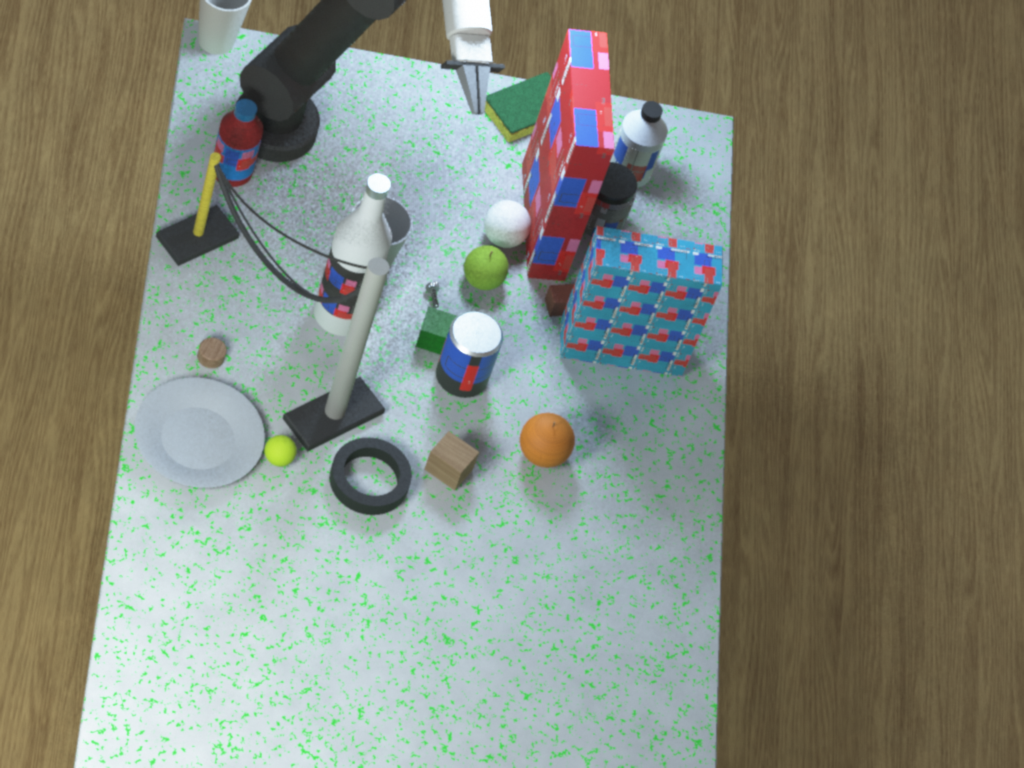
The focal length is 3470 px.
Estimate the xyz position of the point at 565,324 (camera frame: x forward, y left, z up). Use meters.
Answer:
(4.820, -0.074, 0.083)

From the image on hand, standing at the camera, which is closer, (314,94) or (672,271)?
(672,271)

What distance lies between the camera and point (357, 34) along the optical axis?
15.317ft

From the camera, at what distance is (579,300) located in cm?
473.3

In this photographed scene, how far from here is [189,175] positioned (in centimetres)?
487.0

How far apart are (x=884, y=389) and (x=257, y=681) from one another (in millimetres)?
1656

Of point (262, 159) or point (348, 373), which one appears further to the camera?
point (262, 159)

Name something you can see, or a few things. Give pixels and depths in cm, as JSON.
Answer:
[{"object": "block", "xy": [434, 330], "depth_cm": 475.7}, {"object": "plate", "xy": [199, 432], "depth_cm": 463.1}]

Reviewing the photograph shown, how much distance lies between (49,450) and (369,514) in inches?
35.57

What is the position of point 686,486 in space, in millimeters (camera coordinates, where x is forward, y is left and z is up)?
(4751, -239, -141)

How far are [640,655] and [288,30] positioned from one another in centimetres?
101.4

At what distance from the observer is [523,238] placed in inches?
192.30

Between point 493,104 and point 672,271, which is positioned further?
point 493,104

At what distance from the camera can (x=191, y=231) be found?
15.742 ft

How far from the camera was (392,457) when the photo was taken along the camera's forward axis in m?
4.649

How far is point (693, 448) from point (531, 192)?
442 millimetres

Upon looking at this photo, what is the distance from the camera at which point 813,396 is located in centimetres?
571.3

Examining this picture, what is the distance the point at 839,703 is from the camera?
212.29 inches
